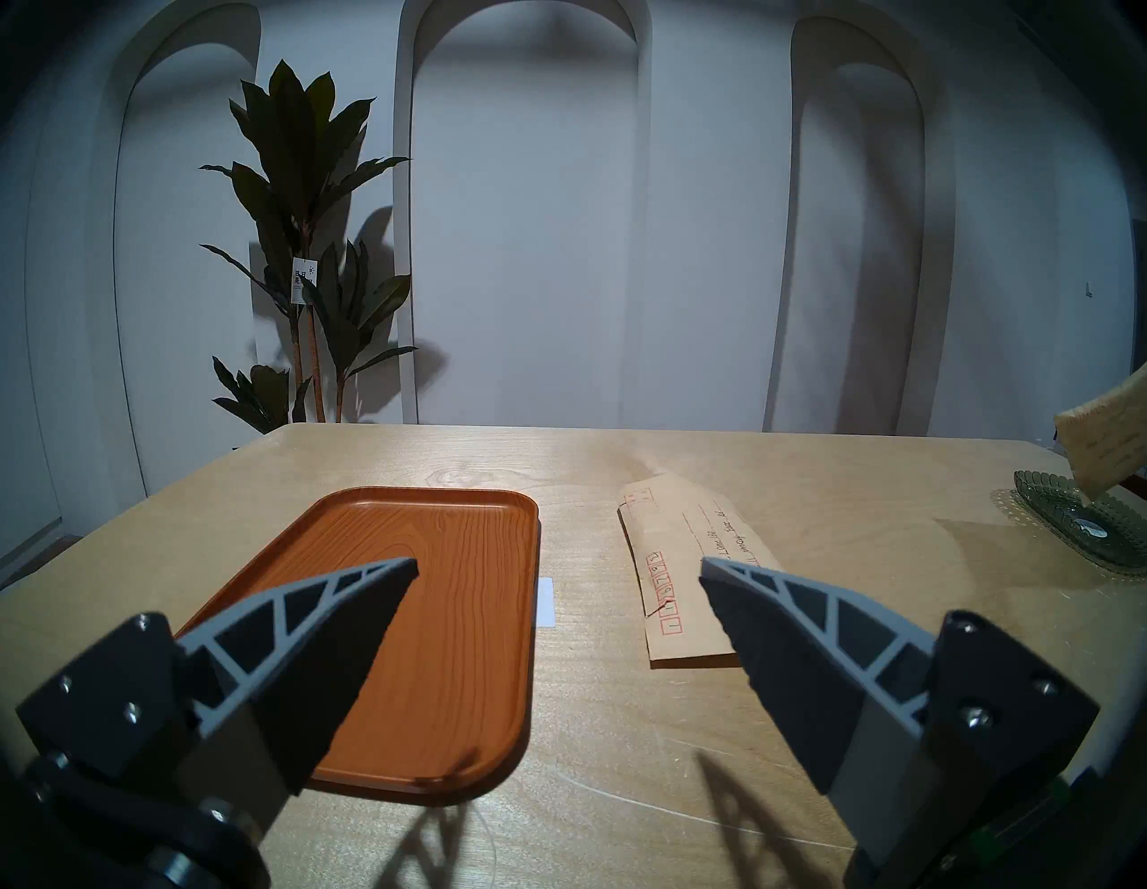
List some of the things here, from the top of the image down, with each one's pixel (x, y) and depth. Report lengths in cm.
- green potted plant: [299, 146]; 94.3 cm
- white paper piece: [302, 269]; 109.2 cm
- brown paper envelope: [670, 522]; 28.5 cm
- white paper piece: [545, 614]; 23.1 cm
- brown wooden tray: [440, 714]; 16.5 cm

